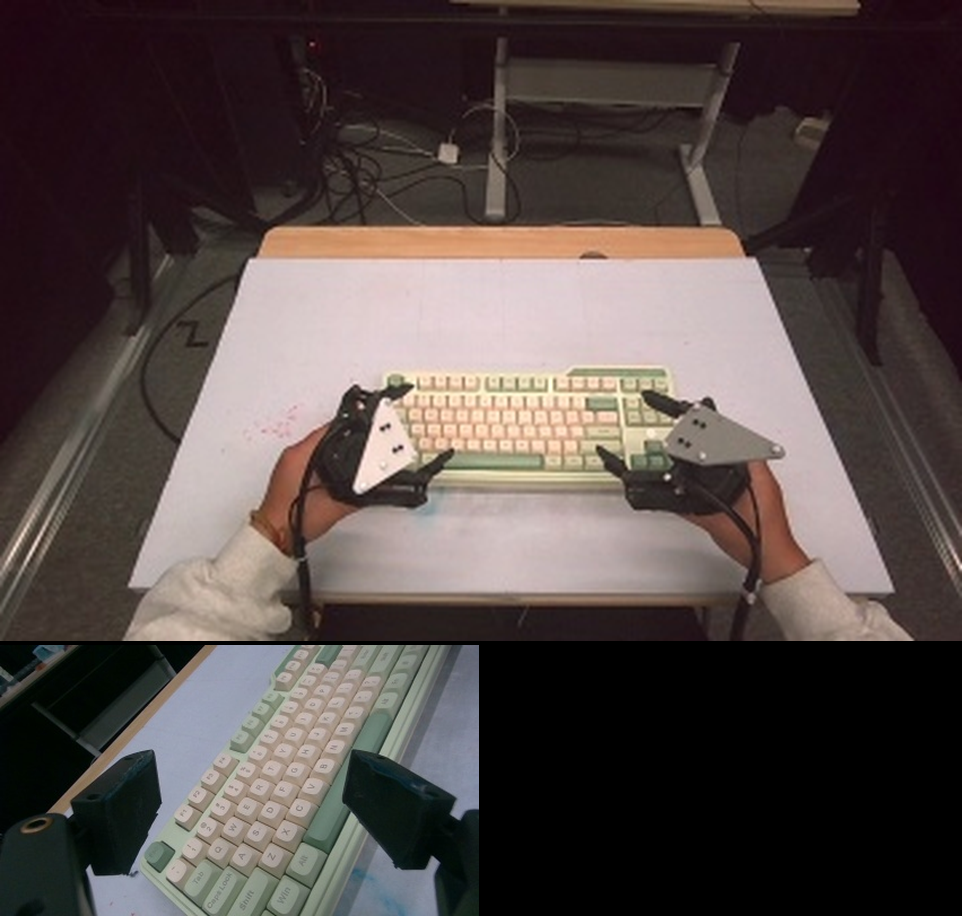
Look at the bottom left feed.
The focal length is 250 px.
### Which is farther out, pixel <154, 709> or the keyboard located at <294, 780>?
Pixel <154, 709>

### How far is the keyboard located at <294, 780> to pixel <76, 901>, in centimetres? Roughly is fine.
16 centimetres

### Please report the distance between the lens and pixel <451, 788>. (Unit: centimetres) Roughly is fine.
16 centimetres

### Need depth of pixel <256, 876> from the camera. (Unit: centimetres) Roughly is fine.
15 centimetres

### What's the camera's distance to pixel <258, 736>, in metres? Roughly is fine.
0.23 metres

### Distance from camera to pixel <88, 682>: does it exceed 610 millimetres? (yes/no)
Yes

